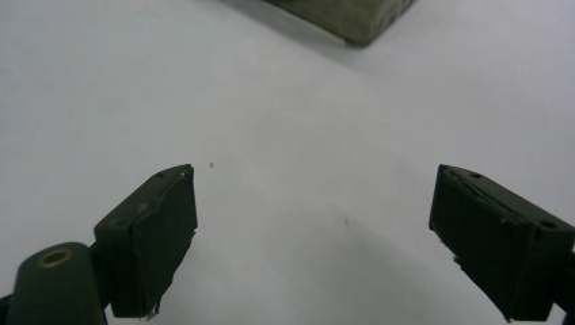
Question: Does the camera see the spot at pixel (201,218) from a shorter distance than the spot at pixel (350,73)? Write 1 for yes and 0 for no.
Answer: 1

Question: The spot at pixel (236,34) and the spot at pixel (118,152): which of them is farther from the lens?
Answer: the spot at pixel (236,34)

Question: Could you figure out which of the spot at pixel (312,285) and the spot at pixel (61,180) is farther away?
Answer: The spot at pixel (61,180) is more distant.

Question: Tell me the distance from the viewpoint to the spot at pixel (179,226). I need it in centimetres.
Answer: Approximately 8.2 cm.

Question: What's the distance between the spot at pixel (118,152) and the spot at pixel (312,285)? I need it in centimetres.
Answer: That's roughly 11.9 cm.

